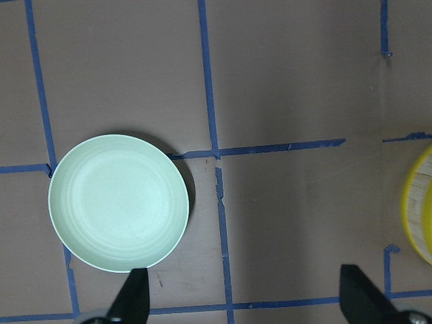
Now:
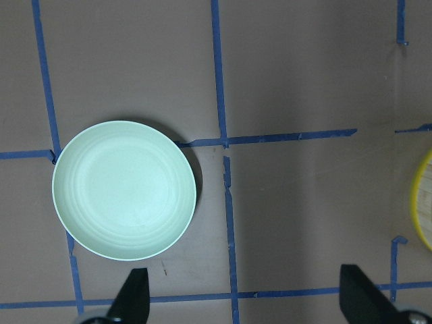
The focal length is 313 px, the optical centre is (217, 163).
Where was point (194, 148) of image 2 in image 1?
[186, 160]
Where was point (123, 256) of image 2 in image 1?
[118, 267]
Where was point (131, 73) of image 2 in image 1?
[124, 88]
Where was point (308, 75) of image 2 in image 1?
[295, 88]
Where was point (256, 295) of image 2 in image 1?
[251, 306]
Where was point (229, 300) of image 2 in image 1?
[225, 311]
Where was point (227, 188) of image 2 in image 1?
[220, 199]
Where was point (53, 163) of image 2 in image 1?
[50, 176]
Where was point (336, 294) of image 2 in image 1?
[332, 304]
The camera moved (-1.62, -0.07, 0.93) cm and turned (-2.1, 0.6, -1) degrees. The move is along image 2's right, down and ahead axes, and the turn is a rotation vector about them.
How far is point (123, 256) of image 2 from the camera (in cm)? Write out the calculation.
Same point in image 1: (118, 267)
Lens distortion: small
With the camera's turn undone = (118, 267) rotated by (2.1, -0.6, 1) degrees = (114, 253)
Parallax in x = 114 - 123 = -9 px, too small to triangulate
Depth ≈ 45.4 cm
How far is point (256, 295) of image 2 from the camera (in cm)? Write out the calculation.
Same point in image 1: (251, 306)
Lens distortion: small
With the camera's turn undone = (251, 306) rotated by (2.1, -0.6, 1) degrees = (245, 293)
Parallax in x = 245 - 256 = -11 px
Pixels from centre = 245 - 217 = 28 px
Depth = (focal length · move right - pixels from centre · move ahead) / parallax = (313 · (-1.62) - 28 · 0.93) / (-11) = (-507.06 - 26.04) / (-11) = -533.1 / (-11) = 48.5 cm
